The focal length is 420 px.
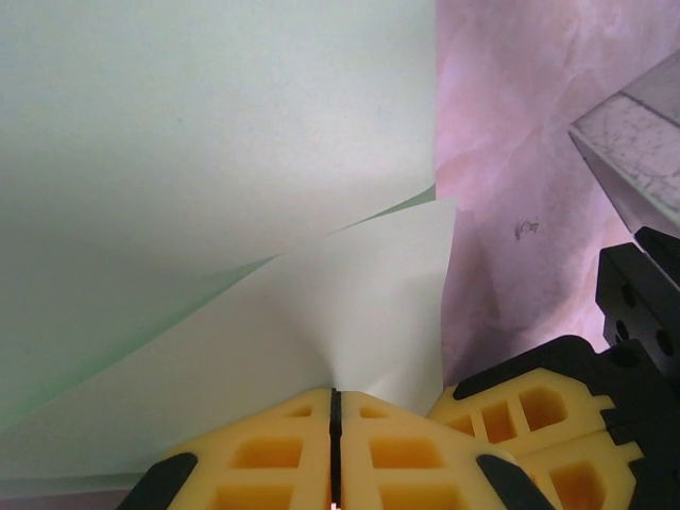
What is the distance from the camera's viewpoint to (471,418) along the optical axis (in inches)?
4.42

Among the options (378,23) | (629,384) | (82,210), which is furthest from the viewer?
(629,384)

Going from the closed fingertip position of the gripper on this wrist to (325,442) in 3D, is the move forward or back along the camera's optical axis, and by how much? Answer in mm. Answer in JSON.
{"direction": "back", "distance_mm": 26}

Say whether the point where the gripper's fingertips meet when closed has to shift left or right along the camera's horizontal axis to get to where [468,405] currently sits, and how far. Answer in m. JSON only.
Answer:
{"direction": "right", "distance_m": 0.037}

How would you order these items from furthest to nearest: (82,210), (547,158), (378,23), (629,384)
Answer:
(547,158) → (629,384) → (378,23) → (82,210)

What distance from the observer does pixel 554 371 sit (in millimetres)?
107

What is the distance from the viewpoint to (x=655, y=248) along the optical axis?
0.113 metres

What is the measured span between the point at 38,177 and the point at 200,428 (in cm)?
4.7

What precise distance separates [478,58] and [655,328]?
0.259ft

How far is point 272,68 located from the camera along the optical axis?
6.6 cm

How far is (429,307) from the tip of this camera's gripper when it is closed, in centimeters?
3.6

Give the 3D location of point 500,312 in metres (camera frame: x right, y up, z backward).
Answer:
(0.056, -0.018, -0.138)

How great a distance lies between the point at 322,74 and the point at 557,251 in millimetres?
123

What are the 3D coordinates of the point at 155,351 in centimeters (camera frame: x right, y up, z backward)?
(-2.8, -1.5, -6.5)

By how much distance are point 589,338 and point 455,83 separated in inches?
6.73

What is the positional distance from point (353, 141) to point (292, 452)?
0.187ft

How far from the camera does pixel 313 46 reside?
0.069 metres

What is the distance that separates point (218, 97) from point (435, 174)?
0.055 meters

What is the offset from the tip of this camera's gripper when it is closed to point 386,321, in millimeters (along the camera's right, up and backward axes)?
(12, 19, -6)

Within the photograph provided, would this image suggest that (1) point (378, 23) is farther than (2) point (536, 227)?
No

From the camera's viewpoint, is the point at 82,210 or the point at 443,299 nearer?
the point at 82,210

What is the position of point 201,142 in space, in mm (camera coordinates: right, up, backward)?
(-19, 17, -62)

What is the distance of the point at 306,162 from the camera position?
7.4cm

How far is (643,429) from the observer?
8.8 cm

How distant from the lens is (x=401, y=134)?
87 millimetres

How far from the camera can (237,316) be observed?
0.239ft

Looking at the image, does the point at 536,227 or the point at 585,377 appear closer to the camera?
the point at 585,377
